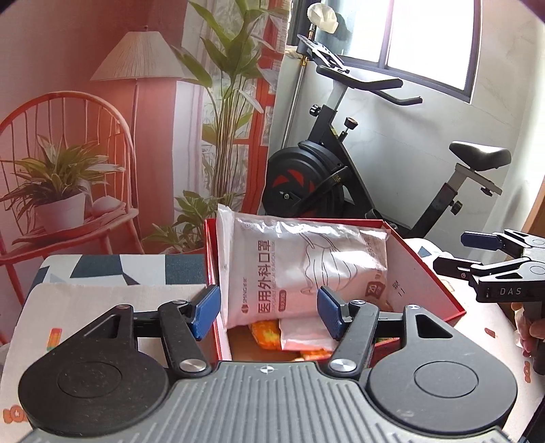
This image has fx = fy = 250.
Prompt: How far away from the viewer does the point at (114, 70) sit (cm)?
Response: I'd say 40.8cm.

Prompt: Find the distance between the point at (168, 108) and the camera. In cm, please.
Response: 56.5cm or so.

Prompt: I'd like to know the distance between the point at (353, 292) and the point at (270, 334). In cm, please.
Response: Somewhere around 13.1cm.

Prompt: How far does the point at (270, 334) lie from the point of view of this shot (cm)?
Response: It's roughly 31.2cm from the lens.

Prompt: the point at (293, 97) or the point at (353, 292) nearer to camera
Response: The point at (353, 292), by the look of it.

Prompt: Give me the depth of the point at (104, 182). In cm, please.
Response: 53.5cm from the camera.

